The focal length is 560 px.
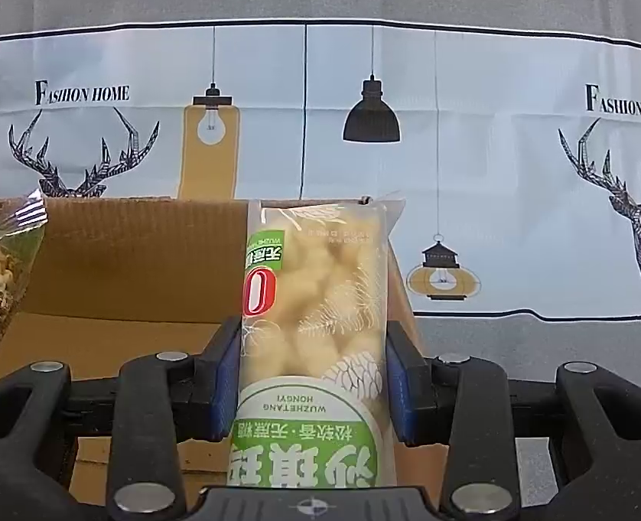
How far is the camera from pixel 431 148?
1.818 feet

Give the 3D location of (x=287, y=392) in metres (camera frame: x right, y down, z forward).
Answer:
(-0.006, 0.027, 0.114)

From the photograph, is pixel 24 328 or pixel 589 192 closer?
pixel 24 328

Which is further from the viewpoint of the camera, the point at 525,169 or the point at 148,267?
the point at 525,169

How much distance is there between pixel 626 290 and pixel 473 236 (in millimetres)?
161

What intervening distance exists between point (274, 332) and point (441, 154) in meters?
0.46

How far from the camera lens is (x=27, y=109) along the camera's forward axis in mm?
569

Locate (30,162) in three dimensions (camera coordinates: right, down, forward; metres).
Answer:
(-0.320, -0.101, 0.572)

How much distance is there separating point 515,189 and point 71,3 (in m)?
0.51

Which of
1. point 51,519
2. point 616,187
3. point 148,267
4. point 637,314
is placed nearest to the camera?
point 51,519

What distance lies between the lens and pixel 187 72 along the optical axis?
559mm

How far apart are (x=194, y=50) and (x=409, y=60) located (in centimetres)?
22.1

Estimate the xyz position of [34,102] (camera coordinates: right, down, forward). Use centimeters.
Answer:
(-32.0, -16.9, 56.8)

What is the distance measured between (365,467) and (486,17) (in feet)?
1.77

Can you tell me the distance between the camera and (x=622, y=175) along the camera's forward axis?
53.8 cm

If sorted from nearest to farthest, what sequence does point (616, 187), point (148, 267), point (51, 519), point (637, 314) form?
point (51, 519) < point (148, 267) < point (637, 314) < point (616, 187)

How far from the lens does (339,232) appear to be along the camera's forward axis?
0.14 meters

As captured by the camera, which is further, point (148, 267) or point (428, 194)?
point (428, 194)

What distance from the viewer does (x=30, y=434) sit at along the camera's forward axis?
0.07 m

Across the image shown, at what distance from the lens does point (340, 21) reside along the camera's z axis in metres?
0.54

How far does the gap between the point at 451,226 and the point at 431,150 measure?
0.08m

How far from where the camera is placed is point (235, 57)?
0.56 m

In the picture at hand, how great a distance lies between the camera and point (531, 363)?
16.37 inches
